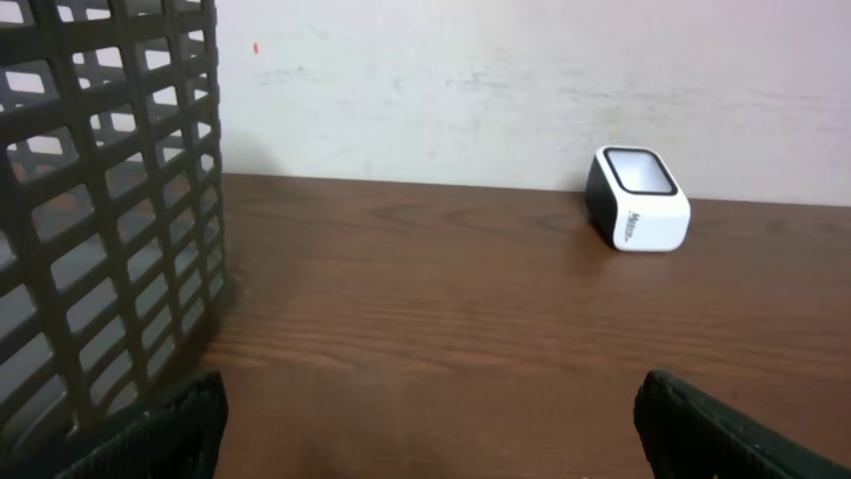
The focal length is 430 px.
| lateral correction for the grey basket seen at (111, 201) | left |
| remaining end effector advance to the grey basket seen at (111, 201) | 0.10m |
